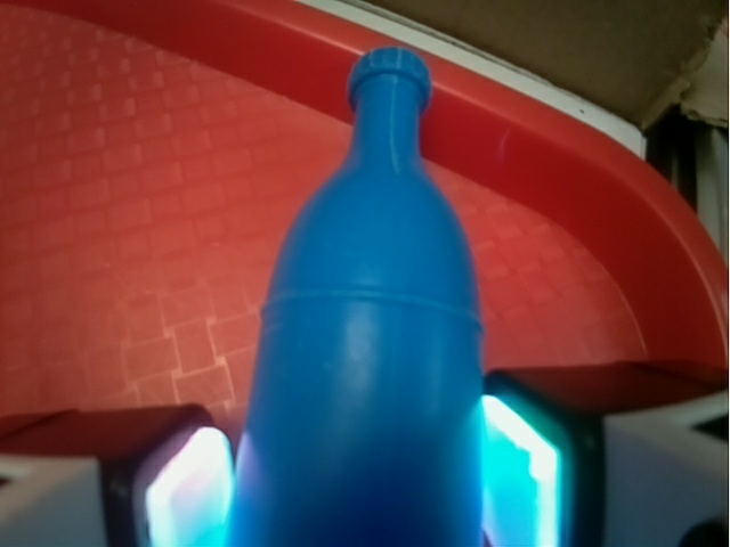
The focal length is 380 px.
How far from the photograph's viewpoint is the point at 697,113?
9.3 cm

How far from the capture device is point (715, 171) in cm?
8.9

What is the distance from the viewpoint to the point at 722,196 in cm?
8.6
